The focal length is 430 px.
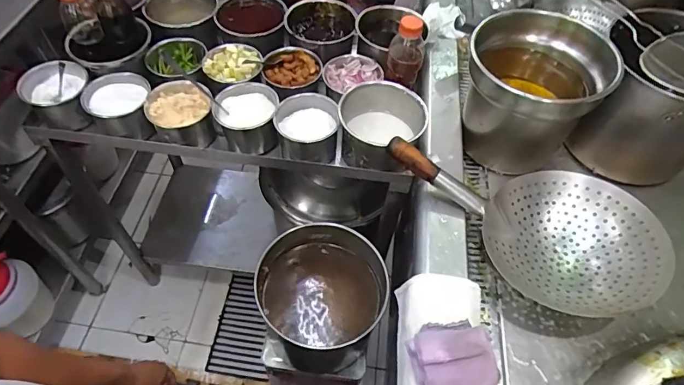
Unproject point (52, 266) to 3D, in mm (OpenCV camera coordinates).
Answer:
(-818, 208, 1210)

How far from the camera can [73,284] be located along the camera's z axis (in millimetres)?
1381

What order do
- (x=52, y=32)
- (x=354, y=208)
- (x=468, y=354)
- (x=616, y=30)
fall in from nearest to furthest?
(x=468, y=354), (x=616, y=30), (x=354, y=208), (x=52, y=32)

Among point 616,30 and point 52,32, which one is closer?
point 616,30

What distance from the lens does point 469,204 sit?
70.2 centimetres

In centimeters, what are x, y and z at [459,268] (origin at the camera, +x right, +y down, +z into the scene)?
(17.5, 11.3, 65.0)

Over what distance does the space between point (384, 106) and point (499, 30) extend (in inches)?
9.47

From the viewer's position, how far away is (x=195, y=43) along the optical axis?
920 mm

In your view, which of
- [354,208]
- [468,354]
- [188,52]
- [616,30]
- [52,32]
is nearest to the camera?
[468,354]

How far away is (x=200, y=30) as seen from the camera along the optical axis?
0.97 meters

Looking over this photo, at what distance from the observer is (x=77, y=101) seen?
32.77 inches

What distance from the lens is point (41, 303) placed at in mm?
1174

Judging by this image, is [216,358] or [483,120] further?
[216,358]

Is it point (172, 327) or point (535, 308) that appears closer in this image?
point (535, 308)

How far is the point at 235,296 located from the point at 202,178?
0.45m

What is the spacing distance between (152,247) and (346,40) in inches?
34.87

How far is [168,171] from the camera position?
1.71 m

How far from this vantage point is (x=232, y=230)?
1.40 meters

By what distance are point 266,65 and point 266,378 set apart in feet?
3.03

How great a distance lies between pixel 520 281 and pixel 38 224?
114.2cm

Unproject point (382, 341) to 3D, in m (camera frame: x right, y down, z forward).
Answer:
(0.122, 0.450, 1.321)

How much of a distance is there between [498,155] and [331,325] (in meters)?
0.48

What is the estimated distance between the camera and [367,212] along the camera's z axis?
1.03 m
